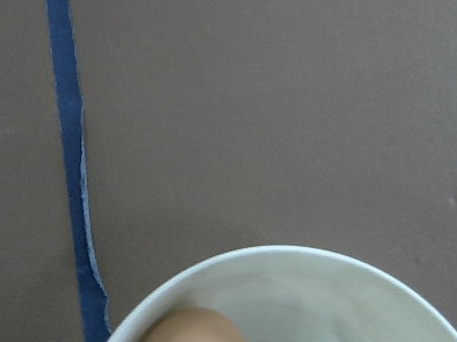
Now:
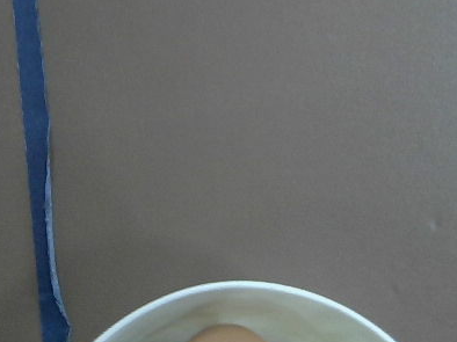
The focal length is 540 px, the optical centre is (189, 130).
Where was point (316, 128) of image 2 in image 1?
[338, 109]
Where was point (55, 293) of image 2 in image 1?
[92, 266]
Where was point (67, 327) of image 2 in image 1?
[105, 298]
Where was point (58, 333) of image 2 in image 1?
[96, 304]
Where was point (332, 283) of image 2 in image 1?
[356, 256]
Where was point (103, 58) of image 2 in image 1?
[133, 44]
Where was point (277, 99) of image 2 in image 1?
[300, 81]
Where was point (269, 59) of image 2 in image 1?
[292, 44]
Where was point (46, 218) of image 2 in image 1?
[82, 195]
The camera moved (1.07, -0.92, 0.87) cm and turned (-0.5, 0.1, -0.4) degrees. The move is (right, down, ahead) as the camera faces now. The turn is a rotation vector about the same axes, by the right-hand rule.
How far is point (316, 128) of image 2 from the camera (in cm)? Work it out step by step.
Match in image 1: (338, 109)
Lens distortion: small
Corrected for the turn = (338, 109) rotated by (0.5, -0.1, 0.4) degrees = (337, 105)
Shift in y = 105 - 128 = -23 px
Pixels from centre = 105 - 130 = -25 px
Depth = (focal length * move down - pixels from centre * move ahead) / shift = (540 * (-0.92) - (-25) * 0.87) / (-23) = (-496.8 - (-21.75)) / (-23) = -475.05 / (-23) = 20.7 cm
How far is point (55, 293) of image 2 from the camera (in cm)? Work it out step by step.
Match in image 1: (92, 266)
Lens distortion: small
Corrected for the turn = (92, 266) rotated by (0.5, -0.1, 0.4) degrees = (90, 260)
Shift in x = 90 - 55 = 35 px
Pixels from centre = 90 - 189 = -99 px
Depth = (focal length * move right - pixels from centre * move ahead) / shift = (540 * 1.07 - (-99) * 0.87) / 35 = (577.8 - (-86.13)) / 35 = 663.93 / 35 = 19.0 cm
